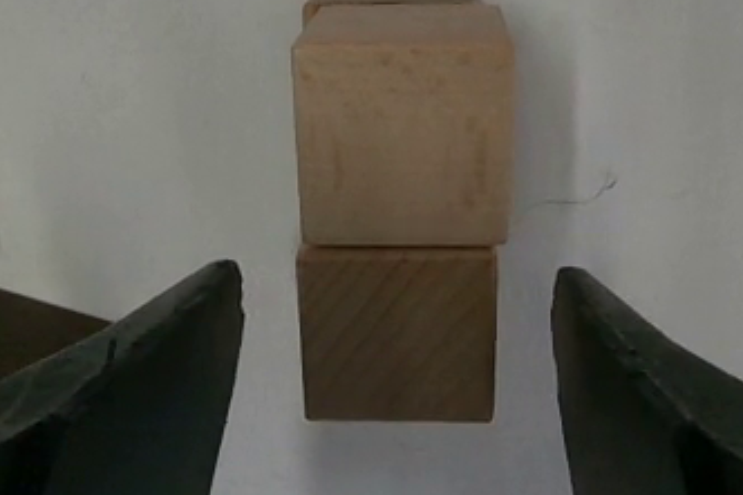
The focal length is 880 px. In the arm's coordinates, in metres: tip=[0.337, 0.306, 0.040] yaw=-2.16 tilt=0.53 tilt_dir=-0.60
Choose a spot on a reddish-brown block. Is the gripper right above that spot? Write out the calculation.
Reddish-brown block: pixel (394, 323)
Where the gripper would land: (394, 283)
Gap right in the picture ~ 0.001 m
Gap up in the picture ~ 0.003 m
Picture right, in the arm's axes = (cos(yaw), sin(yaw)) = (cos(-2.16), sin(-2.16)) = (-0.556, -0.831)
Picture up, in the arm's axes = (-sin(yaw), cos(yaw)) = (0.831, -0.556)
Move = gap right * picture right + gap up * picture up = 0.001 * (-0.556, -0.831) + 0.003 * (0.831, -0.556) = (0.002, -0.002) m
Target = tip + move = (0.337, 0.306) + (0.002, -0.002) = (0.339, 0.304) m
Length of the move = sqrt(0.002**2 + (-0.002)**2) = 0.003 m
Lined up (within 0.02 m)? 0.003 < 0.02, so yes
